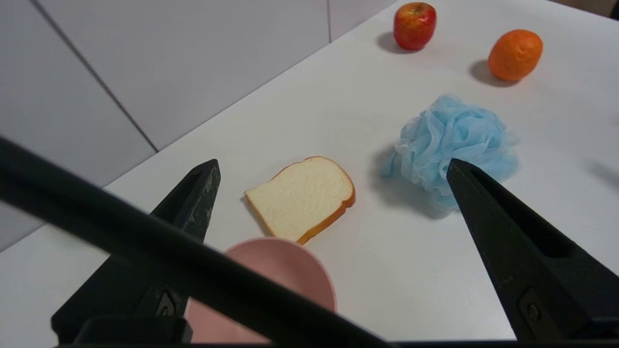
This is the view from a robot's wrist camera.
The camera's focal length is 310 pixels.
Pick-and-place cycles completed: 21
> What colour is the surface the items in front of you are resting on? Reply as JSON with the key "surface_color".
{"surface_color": "white"}
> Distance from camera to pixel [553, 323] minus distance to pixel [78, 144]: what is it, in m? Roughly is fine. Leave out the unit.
-0.36
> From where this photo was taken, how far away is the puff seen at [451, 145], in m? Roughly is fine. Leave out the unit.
0.35
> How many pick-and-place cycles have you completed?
I have completed 21 pick-and-place cycles.
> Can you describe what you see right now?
Between and beyond my black gripper fingers, I see a slice of bread, a pink round item, a light blue mesh puff, a red apple and an orange fruit on a white surface.
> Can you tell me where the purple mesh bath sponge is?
The mesh bath sponge I see is light blue, not purple, and it is on the right side of my view.
